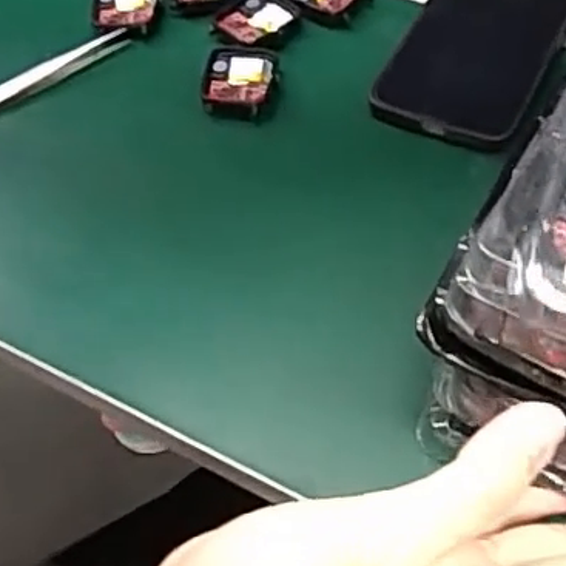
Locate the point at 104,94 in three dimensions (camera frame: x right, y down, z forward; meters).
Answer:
(-0.097, -0.102, 0.485)

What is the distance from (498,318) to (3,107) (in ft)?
1.004

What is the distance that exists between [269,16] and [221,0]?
32mm

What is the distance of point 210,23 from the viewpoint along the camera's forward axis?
19.97 inches

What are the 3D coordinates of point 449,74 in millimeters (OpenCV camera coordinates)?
(86, -107, 449)

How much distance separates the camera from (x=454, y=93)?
44.1 cm

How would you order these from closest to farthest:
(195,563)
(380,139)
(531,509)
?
1. (195,563)
2. (531,509)
3. (380,139)

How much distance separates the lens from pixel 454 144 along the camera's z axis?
0.432 meters

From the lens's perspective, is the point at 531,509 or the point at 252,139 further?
the point at 252,139

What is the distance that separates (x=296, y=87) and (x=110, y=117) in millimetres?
101

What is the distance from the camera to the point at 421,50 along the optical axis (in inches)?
18.44

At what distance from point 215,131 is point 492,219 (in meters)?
0.212

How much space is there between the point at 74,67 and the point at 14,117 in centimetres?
4.8

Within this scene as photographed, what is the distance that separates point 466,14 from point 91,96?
20.9cm

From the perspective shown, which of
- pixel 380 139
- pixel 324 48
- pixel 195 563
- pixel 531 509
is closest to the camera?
pixel 195 563

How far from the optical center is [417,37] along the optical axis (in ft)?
1.566

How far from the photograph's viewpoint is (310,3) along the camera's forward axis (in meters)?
0.507

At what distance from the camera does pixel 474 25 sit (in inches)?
18.46

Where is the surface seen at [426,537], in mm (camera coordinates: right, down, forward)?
(38, 67, 221)

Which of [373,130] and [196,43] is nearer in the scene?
[373,130]

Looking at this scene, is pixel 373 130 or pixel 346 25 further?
pixel 346 25

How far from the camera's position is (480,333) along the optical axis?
0.297m

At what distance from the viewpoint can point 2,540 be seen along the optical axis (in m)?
0.862
